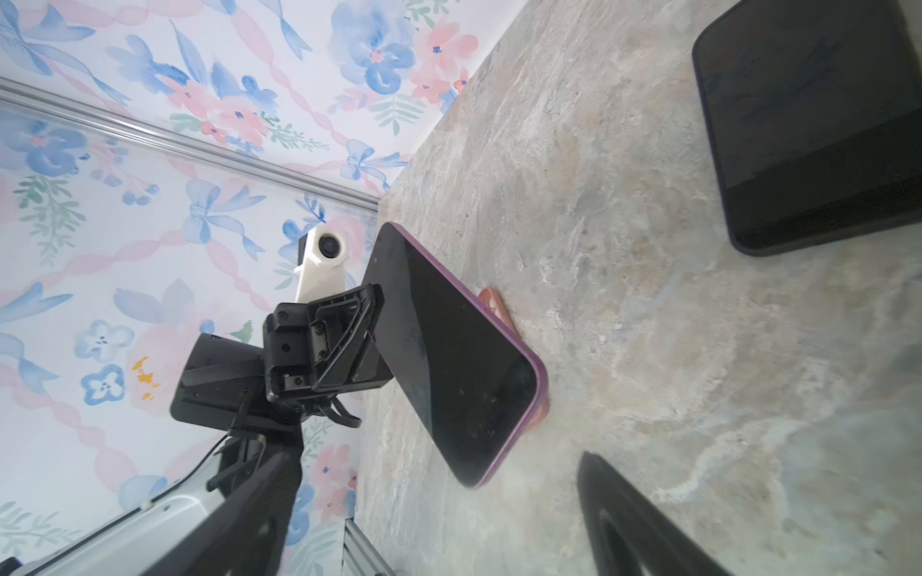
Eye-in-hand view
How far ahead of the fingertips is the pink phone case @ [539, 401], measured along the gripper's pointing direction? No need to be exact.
3 cm
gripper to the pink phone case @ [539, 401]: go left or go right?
Right
